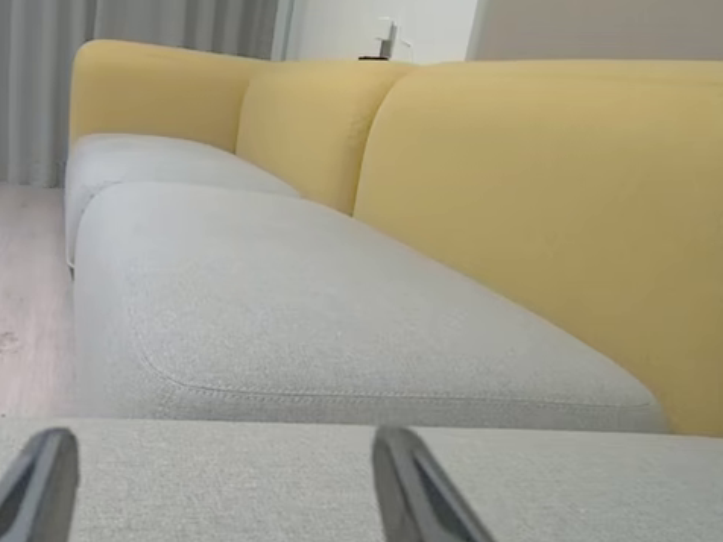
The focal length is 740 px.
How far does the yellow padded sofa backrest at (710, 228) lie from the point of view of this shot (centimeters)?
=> 86.1
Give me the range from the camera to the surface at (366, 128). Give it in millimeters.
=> 1771
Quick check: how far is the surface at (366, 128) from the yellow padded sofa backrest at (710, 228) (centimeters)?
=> 101.4
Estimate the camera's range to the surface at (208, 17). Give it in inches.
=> 141.0
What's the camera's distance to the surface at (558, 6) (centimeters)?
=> 171.9
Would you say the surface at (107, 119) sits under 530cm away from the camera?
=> yes
